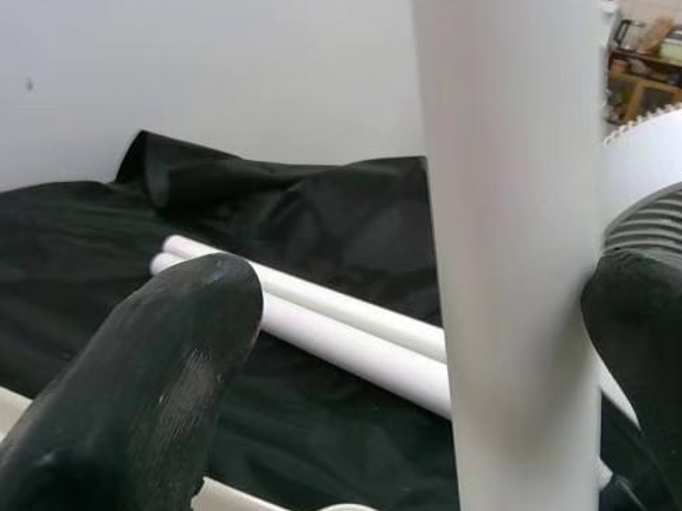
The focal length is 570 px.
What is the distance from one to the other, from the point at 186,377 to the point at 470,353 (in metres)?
0.053

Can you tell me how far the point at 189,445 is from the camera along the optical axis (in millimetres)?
73

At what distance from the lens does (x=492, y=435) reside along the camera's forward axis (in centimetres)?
10.4

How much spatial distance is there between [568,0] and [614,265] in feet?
0.133

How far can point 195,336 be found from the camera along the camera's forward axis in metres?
0.073

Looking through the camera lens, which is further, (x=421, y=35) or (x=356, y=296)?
(x=356, y=296)

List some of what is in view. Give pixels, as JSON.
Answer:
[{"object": "black cloth", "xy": [52, 277]}]

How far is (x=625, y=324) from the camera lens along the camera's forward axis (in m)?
0.082

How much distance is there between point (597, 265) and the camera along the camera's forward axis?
90 millimetres

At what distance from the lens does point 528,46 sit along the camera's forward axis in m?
0.082

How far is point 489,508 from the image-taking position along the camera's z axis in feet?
0.365

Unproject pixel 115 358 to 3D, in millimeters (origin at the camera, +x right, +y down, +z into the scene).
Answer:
(-25, 12, 65)

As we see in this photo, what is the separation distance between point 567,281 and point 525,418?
0.088ft

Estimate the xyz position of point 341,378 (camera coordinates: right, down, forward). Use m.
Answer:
(0.001, 0.106, 0.492)

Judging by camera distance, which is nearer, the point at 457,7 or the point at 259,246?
the point at 457,7

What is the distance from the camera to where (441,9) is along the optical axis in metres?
0.084

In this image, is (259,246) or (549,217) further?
(259,246)

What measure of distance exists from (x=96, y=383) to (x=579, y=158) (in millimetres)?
76
